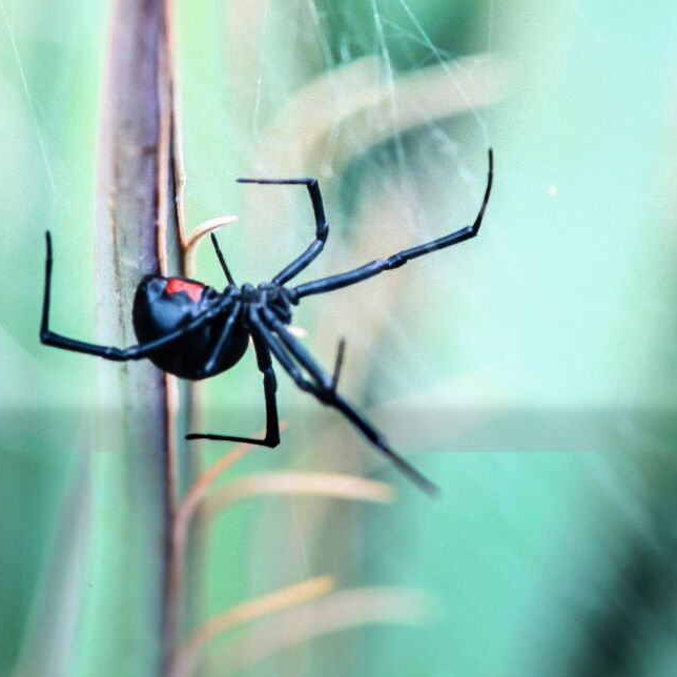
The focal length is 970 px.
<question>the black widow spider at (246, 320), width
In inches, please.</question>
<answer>Roughly 0.8 in</answer>
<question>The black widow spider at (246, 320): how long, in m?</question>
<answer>Roughly 0.035 m</answer>
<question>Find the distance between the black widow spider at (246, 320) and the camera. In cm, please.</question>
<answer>Roughly 7.9 cm</answer>
